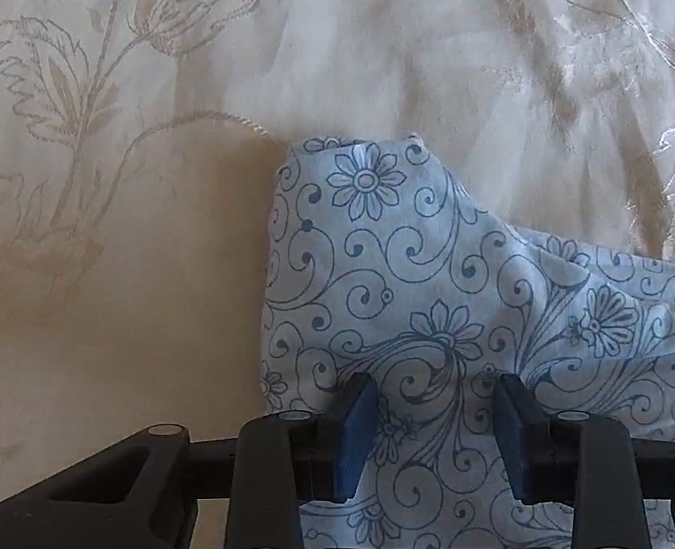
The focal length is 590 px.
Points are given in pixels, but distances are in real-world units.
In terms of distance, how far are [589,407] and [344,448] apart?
0.226 feet

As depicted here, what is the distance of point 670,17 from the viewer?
186 millimetres

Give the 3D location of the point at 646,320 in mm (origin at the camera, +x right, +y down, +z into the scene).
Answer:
(79, 12, 138)

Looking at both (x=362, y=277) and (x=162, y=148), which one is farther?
(x=162, y=148)

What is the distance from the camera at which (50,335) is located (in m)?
0.171

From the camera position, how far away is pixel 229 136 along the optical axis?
0.591ft

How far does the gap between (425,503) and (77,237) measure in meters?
0.130

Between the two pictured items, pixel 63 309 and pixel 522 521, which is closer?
pixel 522 521

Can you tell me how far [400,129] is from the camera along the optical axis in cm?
18.2

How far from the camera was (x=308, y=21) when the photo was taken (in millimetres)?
189

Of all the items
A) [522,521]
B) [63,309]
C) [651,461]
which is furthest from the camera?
[63,309]

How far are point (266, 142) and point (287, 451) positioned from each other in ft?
0.366

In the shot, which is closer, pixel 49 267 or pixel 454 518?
pixel 454 518

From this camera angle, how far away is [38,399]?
0.548 feet

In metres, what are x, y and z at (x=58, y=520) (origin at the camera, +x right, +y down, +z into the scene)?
(-0.039, 0.033, 0.069)

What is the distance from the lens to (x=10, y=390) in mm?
168

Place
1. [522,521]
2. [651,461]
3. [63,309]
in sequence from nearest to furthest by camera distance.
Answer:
[651,461] → [522,521] → [63,309]

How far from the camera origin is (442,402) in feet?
0.457

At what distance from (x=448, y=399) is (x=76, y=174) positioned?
136 millimetres

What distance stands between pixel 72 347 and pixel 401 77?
135 millimetres

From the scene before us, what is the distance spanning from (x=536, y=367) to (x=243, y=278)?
0.085m

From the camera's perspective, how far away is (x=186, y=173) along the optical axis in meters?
0.178

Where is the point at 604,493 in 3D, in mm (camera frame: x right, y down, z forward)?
(36, 32, 73)
